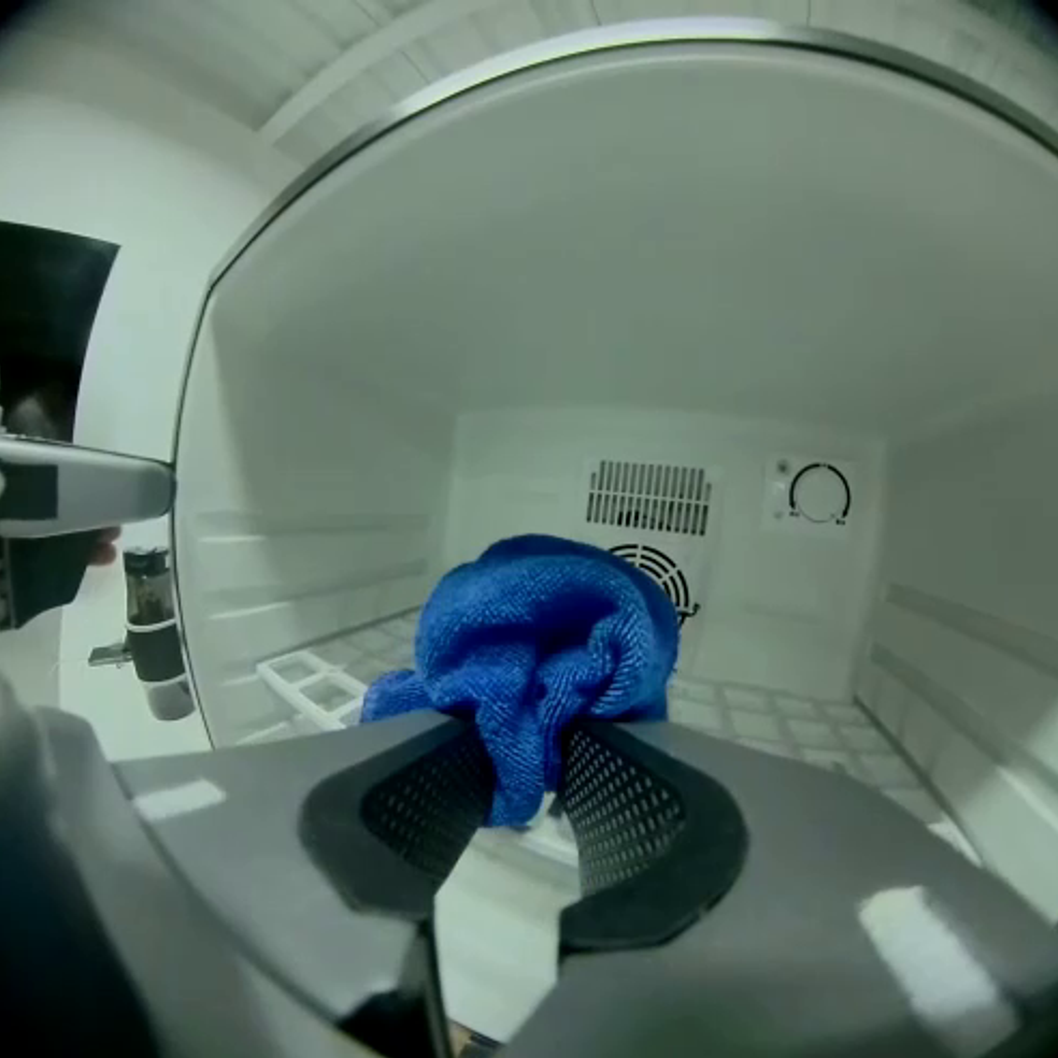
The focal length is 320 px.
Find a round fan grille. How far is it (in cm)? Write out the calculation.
Pixel: (648, 560)
Opposite edges: (628, 542), (698, 612)
Span in pixels = √((698 - 628)² + (612 - 542)²) = 99 px
True span ≈ 7.1 cm
Distance from the camera = focal length · true span / span in pixels = 320 · 7.1 / 99 = 22.9 cm
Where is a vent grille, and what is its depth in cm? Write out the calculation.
Pixel: (628, 495)
Opposite edges: (587, 490), (709, 503)
Span in pixels = √((709 - 587)² + (503 - 490)²) = 123 px
True span ≈ 8.8 cm
Distance from the camera = focal length · true span / span in pixels = 320 · 8.8 / 123 = 22.9 cm
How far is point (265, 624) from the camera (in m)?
0.152
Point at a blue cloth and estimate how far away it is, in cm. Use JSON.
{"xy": [549, 633], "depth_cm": 8.9}
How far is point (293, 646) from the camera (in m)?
0.169
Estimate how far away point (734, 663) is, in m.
0.205
